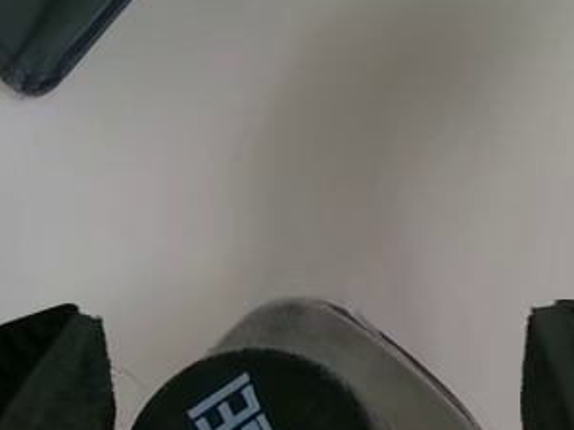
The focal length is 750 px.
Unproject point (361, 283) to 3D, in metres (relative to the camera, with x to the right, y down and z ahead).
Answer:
(0.028, 0.025, 0.273)

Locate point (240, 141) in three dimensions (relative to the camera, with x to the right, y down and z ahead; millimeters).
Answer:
(-17, -29, 299)

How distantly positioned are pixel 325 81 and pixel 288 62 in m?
0.017

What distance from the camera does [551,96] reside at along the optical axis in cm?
28.3

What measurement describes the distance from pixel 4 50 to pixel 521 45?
20.1cm

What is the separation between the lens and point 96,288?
0.290m

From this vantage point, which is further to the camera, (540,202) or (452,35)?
(452,35)

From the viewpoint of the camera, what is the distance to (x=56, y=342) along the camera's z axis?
0.113 metres

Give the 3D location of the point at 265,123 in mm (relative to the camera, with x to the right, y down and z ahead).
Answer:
(-8, -36, 299)

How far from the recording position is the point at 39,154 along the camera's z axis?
0.311 meters

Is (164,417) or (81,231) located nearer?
(164,417)

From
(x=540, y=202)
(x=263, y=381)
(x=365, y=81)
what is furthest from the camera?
(x=365, y=81)

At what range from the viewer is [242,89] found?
306 mm

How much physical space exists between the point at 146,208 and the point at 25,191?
0.165 feet

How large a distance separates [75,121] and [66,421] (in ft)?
0.735

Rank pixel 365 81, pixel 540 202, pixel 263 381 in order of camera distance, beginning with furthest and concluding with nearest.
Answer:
pixel 365 81 > pixel 540 202 > pixel 263 381

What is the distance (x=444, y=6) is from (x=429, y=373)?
0.147 m

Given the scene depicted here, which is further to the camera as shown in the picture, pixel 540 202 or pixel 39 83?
pixel 39 83

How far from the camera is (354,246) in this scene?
0.278m

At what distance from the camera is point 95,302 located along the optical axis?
0.288 metres

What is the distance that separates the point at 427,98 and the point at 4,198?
0.559ft

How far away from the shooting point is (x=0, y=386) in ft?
0.333

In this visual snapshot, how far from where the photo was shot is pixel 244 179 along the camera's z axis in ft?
0.963
